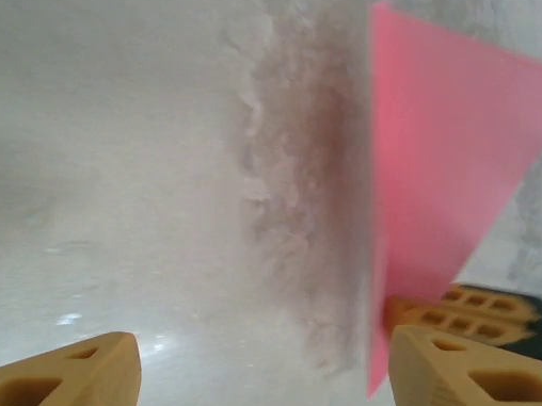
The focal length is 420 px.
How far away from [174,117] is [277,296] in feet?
0.333

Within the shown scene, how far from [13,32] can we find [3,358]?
9.4cm

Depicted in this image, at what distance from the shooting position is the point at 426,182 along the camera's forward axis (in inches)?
7.53

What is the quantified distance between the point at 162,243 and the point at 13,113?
0.214 ft

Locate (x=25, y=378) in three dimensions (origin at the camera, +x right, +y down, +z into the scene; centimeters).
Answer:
(-4.3, 3.1, 7.1)

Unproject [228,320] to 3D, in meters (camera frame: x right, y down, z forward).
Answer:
(-0.019, 0.051, 0.183)

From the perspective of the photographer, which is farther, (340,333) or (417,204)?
(340,333)

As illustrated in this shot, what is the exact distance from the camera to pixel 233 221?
174 millimetres

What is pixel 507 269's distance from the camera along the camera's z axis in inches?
18.12

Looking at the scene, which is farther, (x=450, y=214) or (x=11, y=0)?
(x=450, y=214)

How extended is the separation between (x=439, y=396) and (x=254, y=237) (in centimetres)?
12.0

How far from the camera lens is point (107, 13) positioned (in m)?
0.124

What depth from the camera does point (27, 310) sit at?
12.4 centimetres

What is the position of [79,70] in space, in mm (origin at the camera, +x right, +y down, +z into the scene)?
(-57, -40, 121)

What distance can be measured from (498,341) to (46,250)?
0.572ft

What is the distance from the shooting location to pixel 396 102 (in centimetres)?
18.1

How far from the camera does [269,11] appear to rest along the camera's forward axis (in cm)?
16.7

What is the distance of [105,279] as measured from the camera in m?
0.139

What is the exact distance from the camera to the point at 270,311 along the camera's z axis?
201mm

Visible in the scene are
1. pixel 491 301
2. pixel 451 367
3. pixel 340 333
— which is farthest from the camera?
pixel 340 333

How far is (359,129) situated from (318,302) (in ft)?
0.314

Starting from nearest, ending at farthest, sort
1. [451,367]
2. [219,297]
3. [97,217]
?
[451,367] < [97,217] < [219,297]

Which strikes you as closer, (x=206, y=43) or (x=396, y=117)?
(x=206, y=43)
